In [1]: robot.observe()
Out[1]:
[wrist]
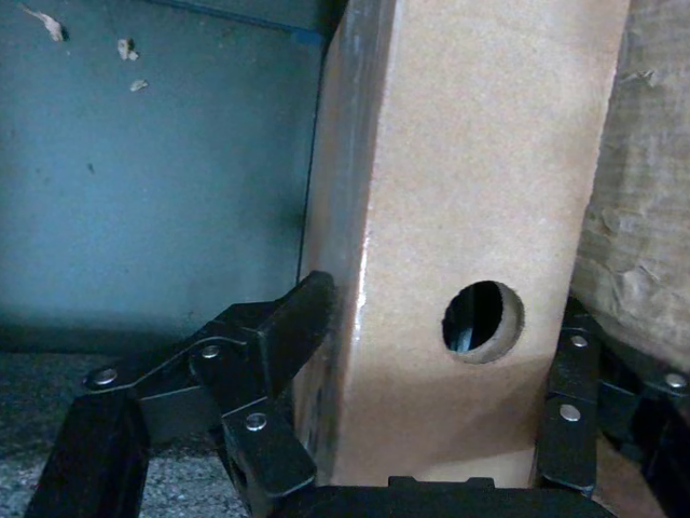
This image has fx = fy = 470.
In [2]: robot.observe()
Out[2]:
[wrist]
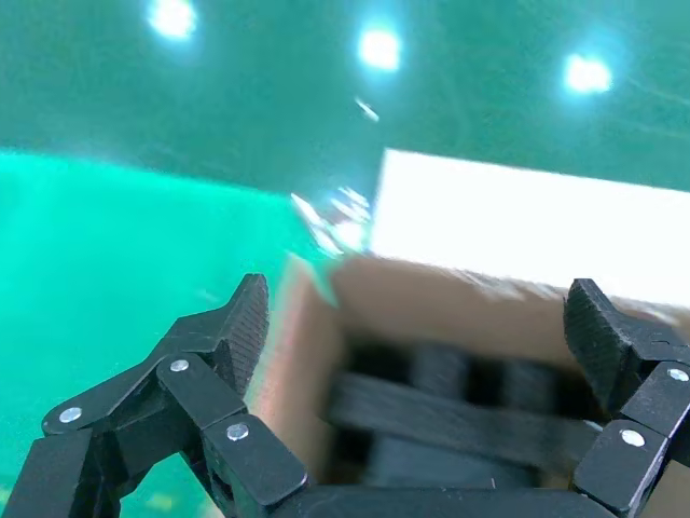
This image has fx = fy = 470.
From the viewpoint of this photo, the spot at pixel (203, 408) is 9.1 cm away.
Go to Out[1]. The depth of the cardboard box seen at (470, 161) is 10.5 cm.
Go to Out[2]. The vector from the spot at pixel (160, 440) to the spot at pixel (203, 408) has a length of 1.9 cm.
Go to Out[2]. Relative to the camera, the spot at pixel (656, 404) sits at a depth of 8.6 cm.
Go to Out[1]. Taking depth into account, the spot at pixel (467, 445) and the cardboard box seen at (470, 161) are 7.1 cm apart.
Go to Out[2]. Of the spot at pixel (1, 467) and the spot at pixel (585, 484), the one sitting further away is the spot at pixel (1, 467).
